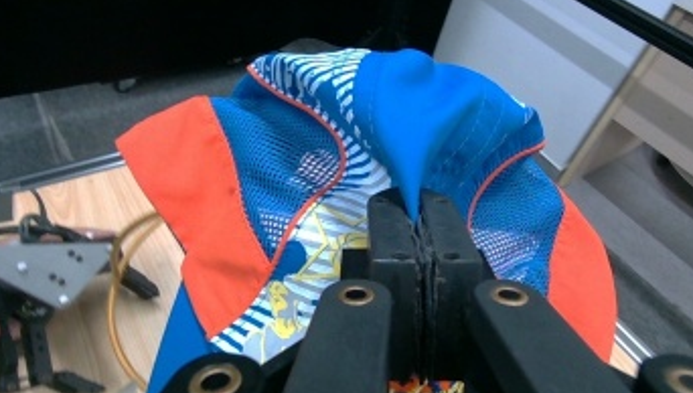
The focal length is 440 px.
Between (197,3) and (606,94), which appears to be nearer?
(606,94)

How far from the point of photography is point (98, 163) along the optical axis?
1376 millimetres

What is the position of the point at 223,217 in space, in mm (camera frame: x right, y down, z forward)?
(-41, 7, 149)

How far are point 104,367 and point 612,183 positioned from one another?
5.871ft

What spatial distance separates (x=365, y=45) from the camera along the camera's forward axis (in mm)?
1611

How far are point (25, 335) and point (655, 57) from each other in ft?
4.912

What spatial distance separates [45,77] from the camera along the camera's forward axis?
1.431 metres

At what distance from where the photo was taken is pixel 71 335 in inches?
16.60

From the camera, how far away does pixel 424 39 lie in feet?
4.906

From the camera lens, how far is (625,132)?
1.560 m

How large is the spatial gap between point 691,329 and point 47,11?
6.928 feet

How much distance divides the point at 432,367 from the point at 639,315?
4.908 ft

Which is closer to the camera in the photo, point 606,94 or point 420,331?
point 420,331

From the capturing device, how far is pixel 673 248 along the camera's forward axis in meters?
1.467

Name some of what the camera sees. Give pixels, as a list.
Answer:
- cap [388, 167]

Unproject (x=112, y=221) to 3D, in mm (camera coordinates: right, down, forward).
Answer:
(-266, 29, 514)

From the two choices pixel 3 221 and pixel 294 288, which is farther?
pixel 3 221

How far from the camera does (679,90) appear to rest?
1.176m
